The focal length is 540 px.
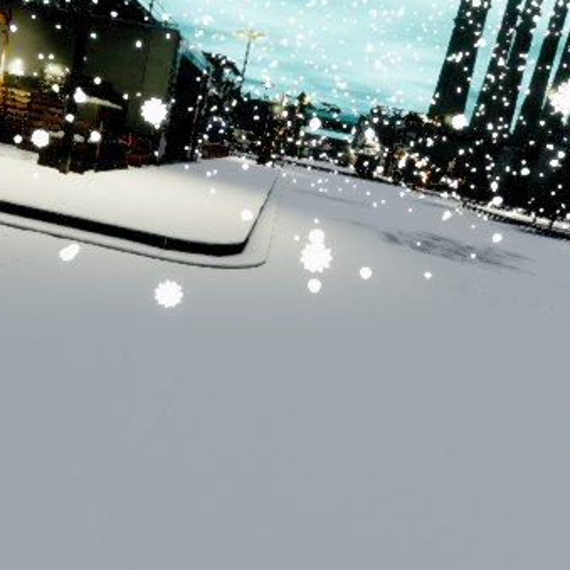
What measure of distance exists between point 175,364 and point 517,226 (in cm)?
3374

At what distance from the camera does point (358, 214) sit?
20232 millimetres

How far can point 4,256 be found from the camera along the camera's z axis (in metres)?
5.73

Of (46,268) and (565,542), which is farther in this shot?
(46,268)

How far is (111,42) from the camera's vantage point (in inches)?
729

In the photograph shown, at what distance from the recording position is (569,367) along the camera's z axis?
6705 mm

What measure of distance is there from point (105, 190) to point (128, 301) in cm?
603

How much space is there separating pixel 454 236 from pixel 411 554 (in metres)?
17.9

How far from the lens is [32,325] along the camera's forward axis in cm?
420

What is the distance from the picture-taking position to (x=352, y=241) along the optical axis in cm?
1298

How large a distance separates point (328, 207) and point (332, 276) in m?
12.1

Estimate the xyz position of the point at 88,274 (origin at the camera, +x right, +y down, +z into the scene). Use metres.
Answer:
(-2.21, -0.12, 5.80)

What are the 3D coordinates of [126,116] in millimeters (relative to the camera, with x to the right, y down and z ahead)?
(-5945, -6339, 19174)

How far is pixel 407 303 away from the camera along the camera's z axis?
801cm

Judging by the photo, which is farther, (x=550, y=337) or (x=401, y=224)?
(x=401, y=224)

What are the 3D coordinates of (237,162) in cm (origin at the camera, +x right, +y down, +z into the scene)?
(-342, -880, 3751)

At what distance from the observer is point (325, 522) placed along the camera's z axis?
288 cm

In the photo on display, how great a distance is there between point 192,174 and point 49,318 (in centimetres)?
1555

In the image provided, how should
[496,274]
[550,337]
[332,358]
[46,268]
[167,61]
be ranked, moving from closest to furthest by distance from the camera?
[332,358] → [46,268] → [550,337] → [496,274] → [167,61]

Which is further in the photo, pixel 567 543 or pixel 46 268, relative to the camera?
pixel 46 268

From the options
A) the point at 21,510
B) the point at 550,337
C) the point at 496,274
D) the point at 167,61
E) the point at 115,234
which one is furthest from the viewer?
the point at 167,61

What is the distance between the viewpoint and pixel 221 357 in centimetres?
452

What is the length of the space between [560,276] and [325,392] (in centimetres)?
1244
